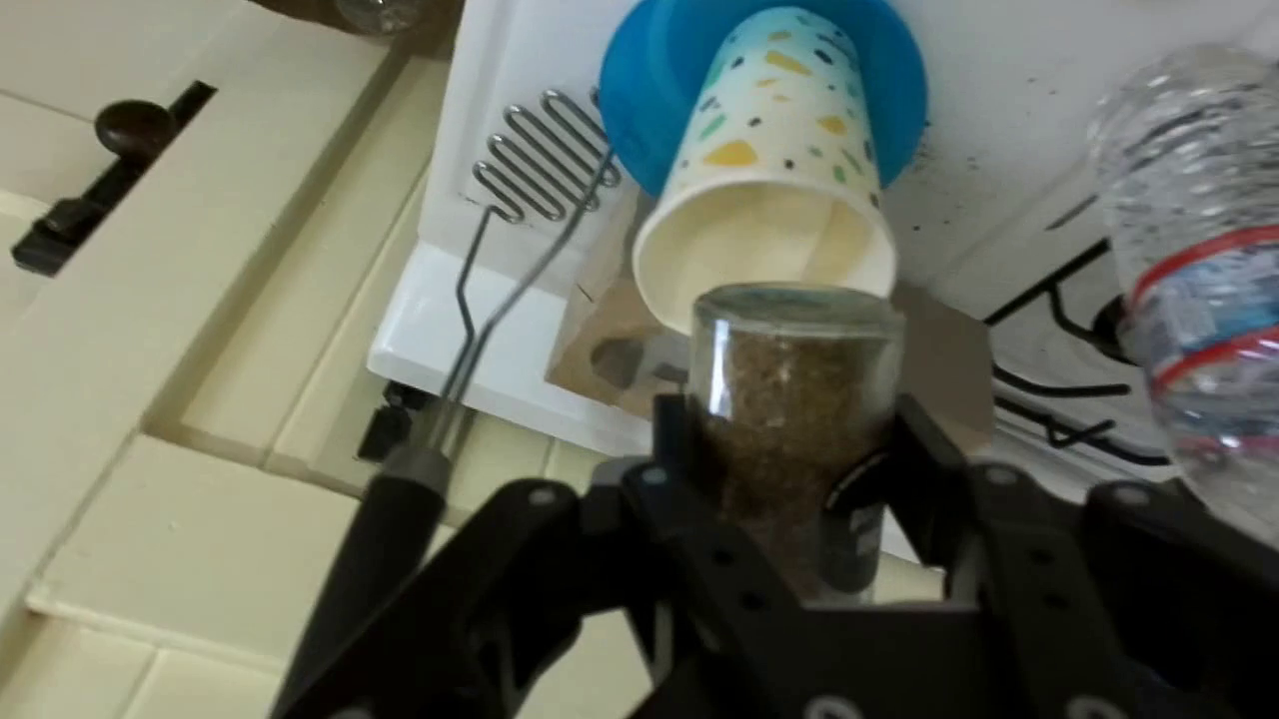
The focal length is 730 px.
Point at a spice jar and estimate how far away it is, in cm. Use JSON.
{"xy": [796, 343], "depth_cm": 13.5}
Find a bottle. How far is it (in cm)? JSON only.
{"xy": [1183, 138], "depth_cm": 24.3}
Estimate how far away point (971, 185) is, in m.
0.328
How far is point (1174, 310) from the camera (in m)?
0.218
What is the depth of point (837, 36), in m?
0.274
